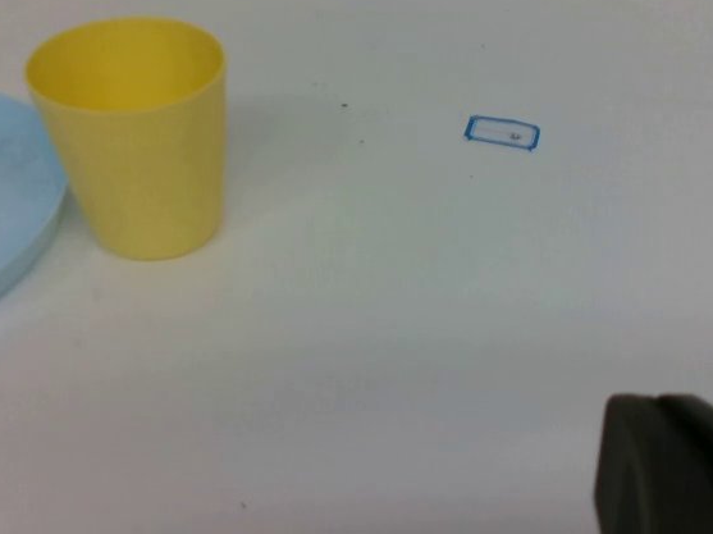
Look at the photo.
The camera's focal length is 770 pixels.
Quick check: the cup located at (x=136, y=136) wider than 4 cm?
yep
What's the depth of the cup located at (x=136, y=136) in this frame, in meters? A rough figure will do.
0.29 m
